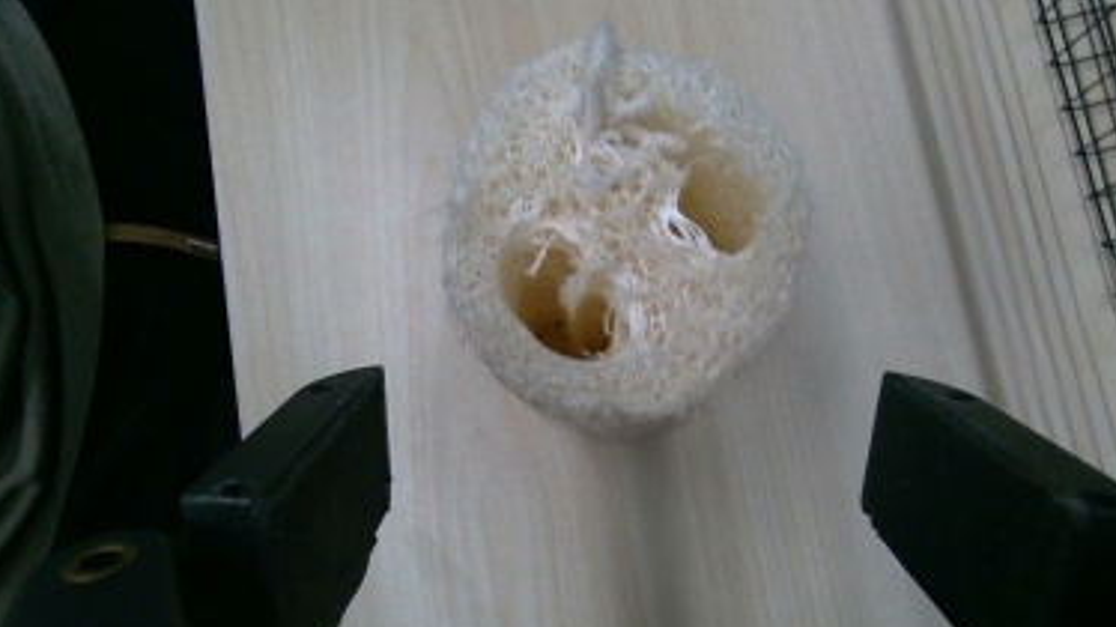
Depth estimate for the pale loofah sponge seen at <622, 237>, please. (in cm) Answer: Looks like 10.1 cm.
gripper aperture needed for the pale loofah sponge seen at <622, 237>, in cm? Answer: Just about 5.5 cm.
